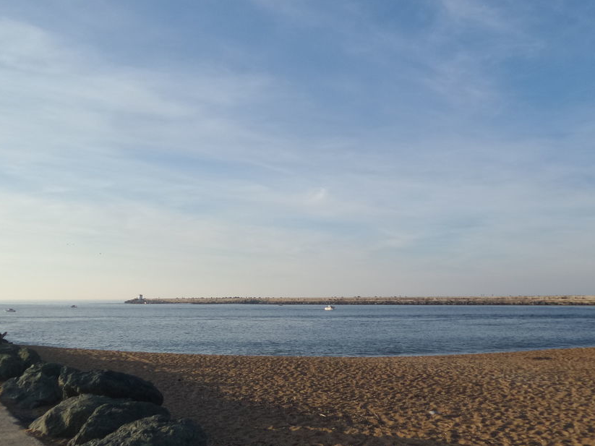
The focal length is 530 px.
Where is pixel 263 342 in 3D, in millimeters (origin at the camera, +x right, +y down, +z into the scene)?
(-2481, 9139, 40616)

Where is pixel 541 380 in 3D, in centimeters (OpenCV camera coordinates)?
(870, 563, 1798)

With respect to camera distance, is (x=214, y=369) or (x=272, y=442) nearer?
(x=272, y=442)

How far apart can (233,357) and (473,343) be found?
1881 cm

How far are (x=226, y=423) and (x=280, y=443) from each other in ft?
7.58

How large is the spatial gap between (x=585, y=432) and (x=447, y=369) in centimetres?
1056

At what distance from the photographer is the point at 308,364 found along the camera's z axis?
23282 mm

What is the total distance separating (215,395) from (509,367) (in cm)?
1263

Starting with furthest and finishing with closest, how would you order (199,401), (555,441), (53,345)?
(53,345) → (199,401) → (555,441)

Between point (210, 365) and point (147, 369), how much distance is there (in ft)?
8.43

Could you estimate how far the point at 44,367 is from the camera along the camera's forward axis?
14.8 metres

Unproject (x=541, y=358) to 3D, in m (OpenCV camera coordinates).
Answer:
(11.88, 6.63, 24.57)

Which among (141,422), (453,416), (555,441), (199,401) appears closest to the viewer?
(141,422)

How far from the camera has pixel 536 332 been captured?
1823 inches

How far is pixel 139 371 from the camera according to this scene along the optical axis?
21472 millimetres

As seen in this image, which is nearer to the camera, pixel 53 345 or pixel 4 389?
pixel 4 389

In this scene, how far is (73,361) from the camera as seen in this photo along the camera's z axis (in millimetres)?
24549

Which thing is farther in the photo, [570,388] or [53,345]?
[53,345]

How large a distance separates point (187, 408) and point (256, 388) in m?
3.29

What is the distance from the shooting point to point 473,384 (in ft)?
56.8

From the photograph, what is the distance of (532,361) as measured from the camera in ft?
77.7

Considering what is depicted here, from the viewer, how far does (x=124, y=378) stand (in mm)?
12437

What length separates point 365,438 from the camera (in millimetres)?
10903
